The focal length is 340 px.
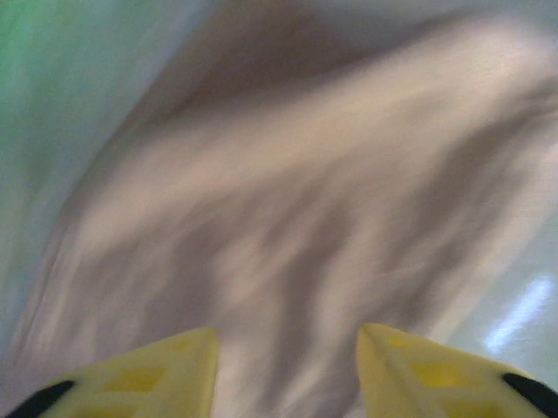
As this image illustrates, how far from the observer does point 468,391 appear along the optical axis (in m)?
0.06

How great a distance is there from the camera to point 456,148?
15.4 centimetres

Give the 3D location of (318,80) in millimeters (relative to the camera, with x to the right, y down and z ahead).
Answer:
(19, -66, 172)

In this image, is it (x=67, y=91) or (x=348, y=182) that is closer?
(x=348, y=182)

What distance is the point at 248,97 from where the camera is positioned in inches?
7.23

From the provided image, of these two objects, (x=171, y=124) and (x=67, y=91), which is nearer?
(x=171, y=124)

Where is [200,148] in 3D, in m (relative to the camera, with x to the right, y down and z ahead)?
(-0.046, -0.035, 0.193)

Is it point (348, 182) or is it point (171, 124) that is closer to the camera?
point (348, 182)

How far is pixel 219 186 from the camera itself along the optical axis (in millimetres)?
190

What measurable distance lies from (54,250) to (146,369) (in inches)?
8.01

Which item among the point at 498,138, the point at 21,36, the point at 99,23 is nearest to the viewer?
the point at 498,138

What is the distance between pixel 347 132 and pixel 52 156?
196 mm

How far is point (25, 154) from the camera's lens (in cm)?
23.5

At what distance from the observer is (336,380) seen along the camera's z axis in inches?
6.80

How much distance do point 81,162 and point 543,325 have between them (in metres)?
0.27

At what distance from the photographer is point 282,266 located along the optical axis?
18.0 cm

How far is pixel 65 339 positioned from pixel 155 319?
76 millimetres

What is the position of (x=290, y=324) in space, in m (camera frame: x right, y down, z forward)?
(0.005, 0.061, 0.179)

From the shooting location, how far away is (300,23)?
175 millimetres

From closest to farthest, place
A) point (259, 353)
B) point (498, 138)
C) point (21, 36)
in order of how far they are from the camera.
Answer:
point (498, 138), point (259, 353), point (21, 36)

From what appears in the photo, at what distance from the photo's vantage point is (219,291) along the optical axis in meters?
0.19

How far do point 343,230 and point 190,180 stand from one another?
0.300 feet
